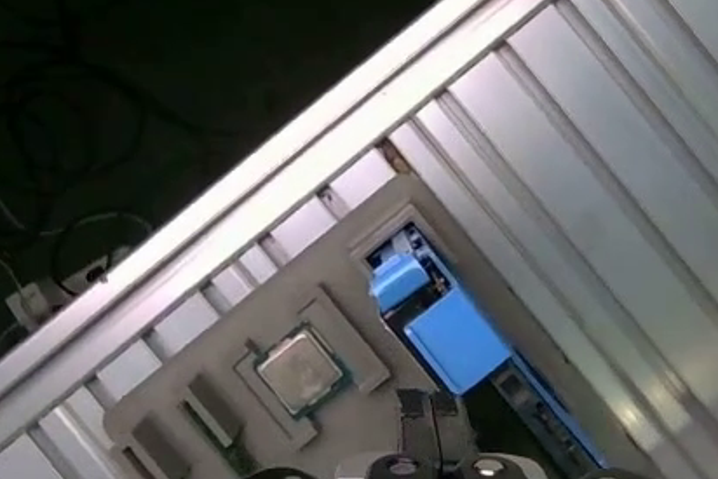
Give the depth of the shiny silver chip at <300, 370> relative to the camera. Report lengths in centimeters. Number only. 34.2
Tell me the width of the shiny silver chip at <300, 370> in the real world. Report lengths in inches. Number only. 1.3
